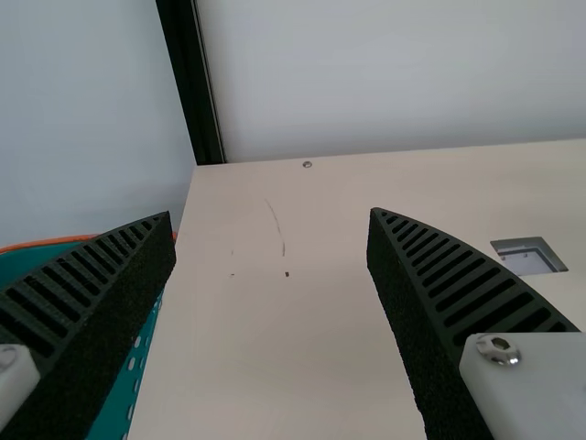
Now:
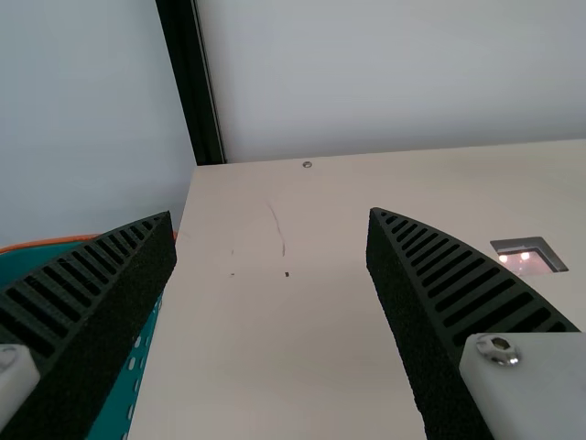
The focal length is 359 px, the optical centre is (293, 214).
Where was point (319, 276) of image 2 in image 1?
[319, 276]
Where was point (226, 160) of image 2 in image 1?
[226, 160]
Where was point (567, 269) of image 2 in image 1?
[566, 269]
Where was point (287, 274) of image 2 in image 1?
[287, 274]
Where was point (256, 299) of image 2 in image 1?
[256, 299]
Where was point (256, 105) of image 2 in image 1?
[256, 106]
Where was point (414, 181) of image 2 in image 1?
[414, 182]
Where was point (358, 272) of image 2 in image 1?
[359, 273]
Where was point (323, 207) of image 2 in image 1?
[323, 207]
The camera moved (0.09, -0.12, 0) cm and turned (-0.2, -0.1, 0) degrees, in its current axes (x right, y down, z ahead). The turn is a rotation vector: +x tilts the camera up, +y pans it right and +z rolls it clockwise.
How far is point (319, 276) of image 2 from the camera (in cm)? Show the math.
Match in image 1: (319, 276)
Lens distortion: small
Corrected for the turn = (319, 276) rotated by (0.2, 0.1, 0) degrees = (320, 275)
Parallax in x = 320 − 319 = 1 px, too small to triangulate
Depth by eye ≈ 37.0 cm
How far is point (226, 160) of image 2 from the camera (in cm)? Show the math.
Match in image 1: (226, 160)
Lens distortion: small
Corrected for the turn = (226, 160) rotated by (0.2, 0.1, 0) degrees = (227, 159)
Parallax in x = 227 − 226 = 1 px, too small to triangulate
Depth by eye ≈ 56.6 cm
